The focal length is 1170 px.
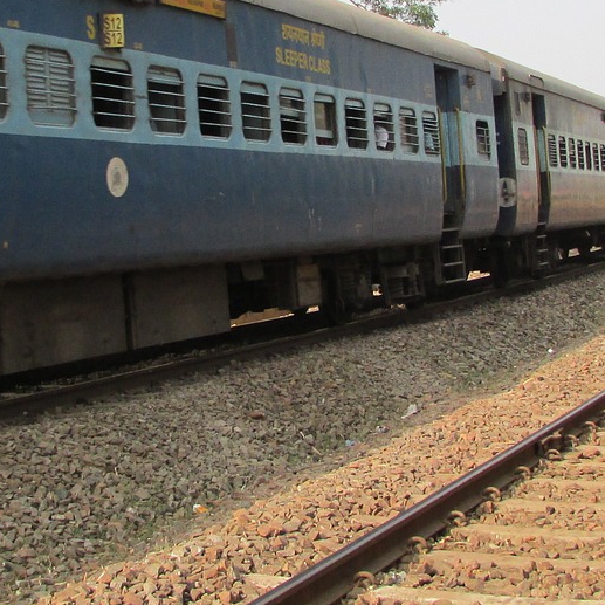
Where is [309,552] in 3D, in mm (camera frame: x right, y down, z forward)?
(27, 1119, 5398)

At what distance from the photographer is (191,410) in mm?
8212

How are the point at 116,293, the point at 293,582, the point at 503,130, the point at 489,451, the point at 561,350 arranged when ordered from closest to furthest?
1. the point at 293,582
2. the point at 489,451
3. the point at 116,293
4. the point at 561,350
5. the point at 503,130

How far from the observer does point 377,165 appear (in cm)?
1251

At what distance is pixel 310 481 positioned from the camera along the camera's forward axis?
7076 millimetres

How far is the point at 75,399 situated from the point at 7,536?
2.53 meters

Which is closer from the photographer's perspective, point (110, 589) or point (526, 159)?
point (110, 589)

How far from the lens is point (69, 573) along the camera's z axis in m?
5.49

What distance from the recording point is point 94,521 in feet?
20.2

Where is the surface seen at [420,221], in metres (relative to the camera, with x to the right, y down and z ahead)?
(1.36, -0.95, 13.67)

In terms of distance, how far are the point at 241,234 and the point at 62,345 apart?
210 cm

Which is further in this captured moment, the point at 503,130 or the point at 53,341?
the point at 503,130

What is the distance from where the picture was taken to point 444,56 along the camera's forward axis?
48.6 ft

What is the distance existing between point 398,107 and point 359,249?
5.68 ft

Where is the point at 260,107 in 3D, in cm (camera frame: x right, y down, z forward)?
(-38, -173, 1030)

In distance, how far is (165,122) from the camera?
29.4 feet

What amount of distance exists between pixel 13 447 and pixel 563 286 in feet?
42.0

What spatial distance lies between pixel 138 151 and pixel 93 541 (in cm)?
344

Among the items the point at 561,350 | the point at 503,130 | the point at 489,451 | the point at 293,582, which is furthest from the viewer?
the point at 503,130

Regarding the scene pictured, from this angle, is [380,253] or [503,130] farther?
[503,130]

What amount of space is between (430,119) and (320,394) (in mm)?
5854

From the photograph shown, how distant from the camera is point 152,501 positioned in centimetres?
664

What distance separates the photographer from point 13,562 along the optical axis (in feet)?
18.0
